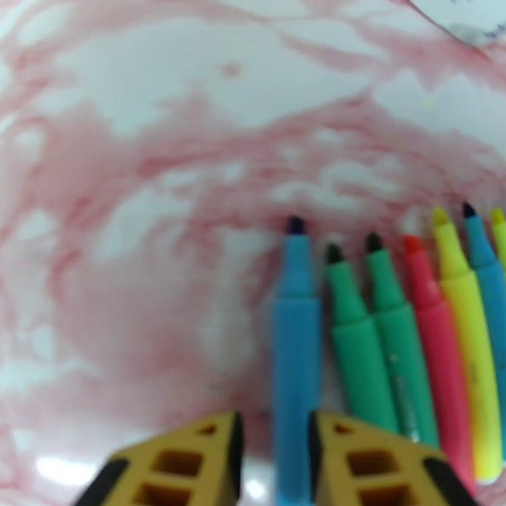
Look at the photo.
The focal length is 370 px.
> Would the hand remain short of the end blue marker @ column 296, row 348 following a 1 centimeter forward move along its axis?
yes
